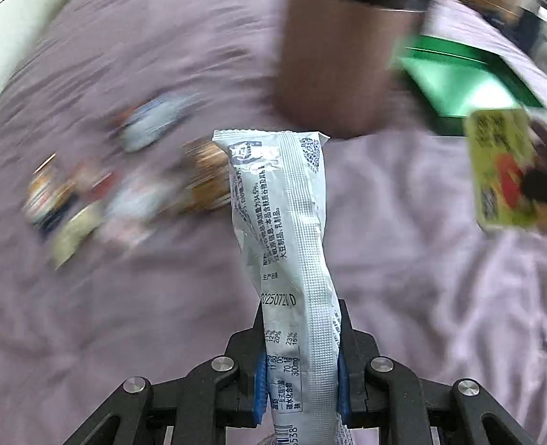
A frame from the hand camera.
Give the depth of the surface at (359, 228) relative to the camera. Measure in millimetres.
261
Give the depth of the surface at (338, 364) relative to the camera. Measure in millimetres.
87
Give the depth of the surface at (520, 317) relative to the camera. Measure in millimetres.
215
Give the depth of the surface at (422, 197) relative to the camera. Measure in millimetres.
275
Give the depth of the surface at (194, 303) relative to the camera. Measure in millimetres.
233
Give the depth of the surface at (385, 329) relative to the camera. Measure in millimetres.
223
